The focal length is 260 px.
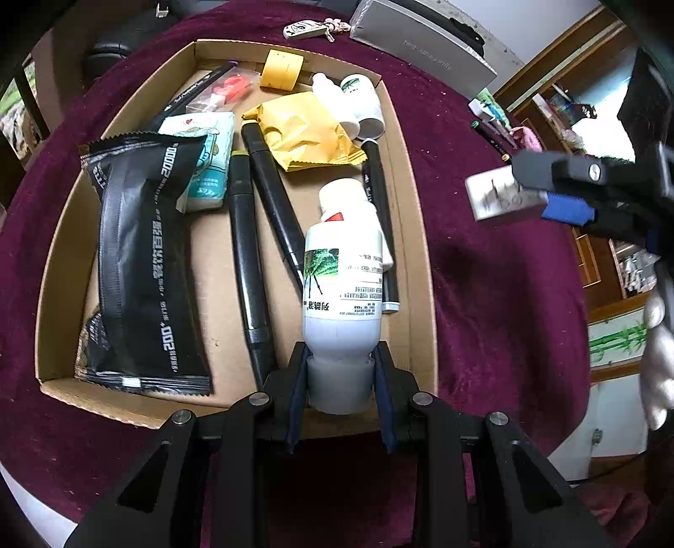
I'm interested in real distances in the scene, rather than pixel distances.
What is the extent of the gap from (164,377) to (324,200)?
0.124m

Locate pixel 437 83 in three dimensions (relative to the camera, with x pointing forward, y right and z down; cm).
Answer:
(36.0, 19.2, -39.1)

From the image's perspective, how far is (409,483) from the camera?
0.138m

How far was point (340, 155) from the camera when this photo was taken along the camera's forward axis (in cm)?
16.6

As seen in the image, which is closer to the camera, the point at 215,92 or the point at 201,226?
the point at 201,226

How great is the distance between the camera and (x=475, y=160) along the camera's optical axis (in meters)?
0.301

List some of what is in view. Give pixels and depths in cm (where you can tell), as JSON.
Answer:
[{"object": "black marker", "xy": [383, 218]}, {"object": "white bottle", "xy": [342, 295], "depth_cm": 9.7}]

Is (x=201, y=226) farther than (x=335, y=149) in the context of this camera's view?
No

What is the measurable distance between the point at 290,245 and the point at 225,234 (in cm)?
4.1

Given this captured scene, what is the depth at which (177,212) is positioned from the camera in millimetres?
103

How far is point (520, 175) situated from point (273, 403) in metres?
0.126

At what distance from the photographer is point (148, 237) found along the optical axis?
8.5 cm

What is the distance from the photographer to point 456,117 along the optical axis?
33.3cm

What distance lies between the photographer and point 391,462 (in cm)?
13.9

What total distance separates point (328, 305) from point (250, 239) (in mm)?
62

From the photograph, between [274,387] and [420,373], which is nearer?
[274,387]

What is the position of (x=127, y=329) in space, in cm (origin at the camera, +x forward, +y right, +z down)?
(7.9, -8.6, 1.8)

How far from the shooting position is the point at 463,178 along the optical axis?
26.7cm
